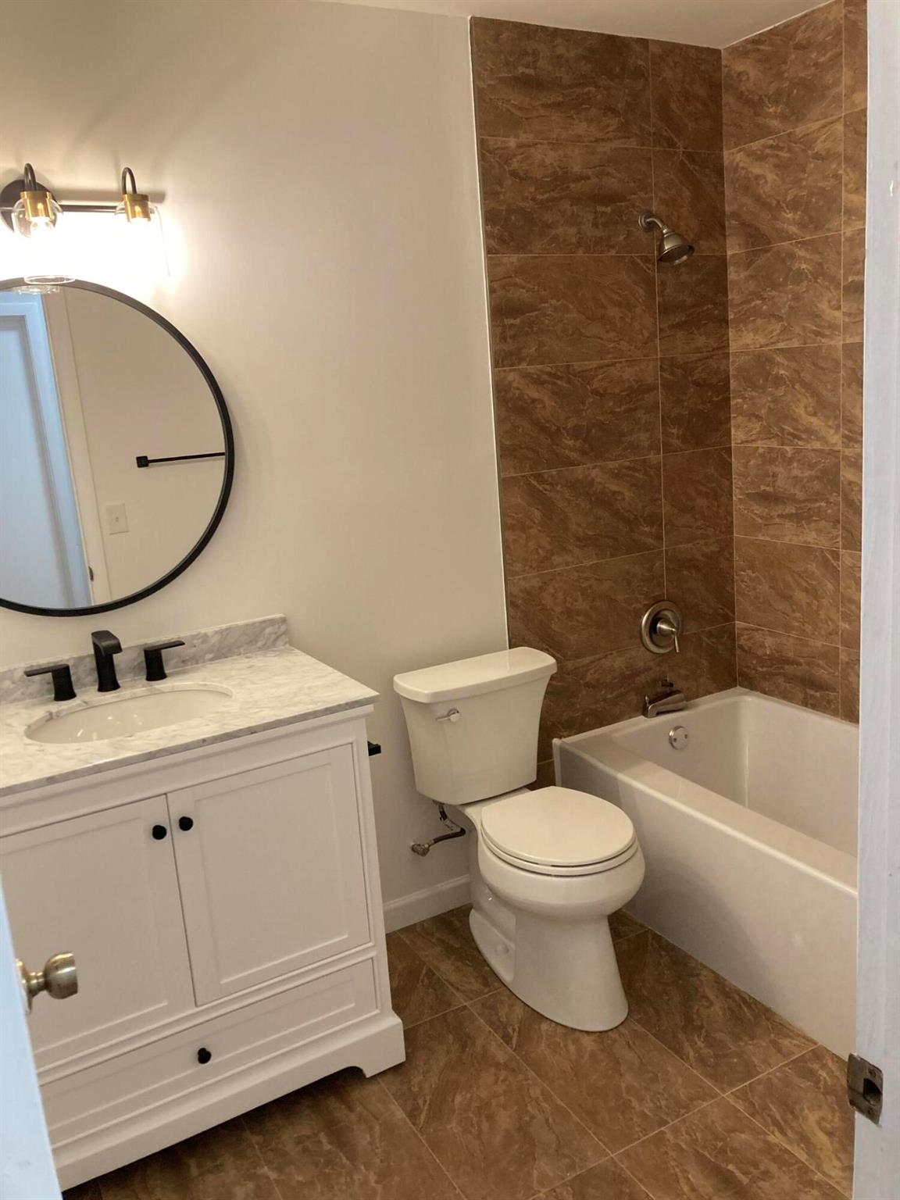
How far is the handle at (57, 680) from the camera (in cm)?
223.3
